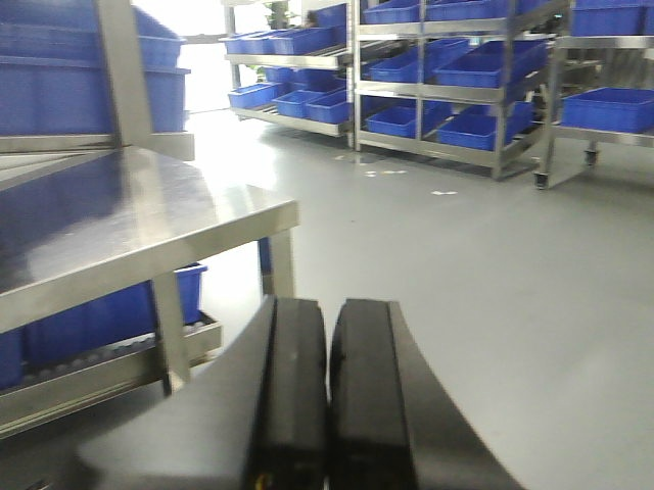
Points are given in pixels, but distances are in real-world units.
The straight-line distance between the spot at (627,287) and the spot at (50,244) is 76 inches.
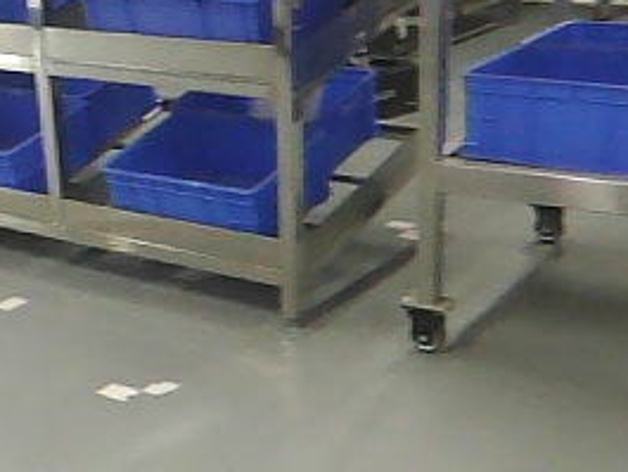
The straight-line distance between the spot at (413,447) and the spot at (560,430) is 10 inches.
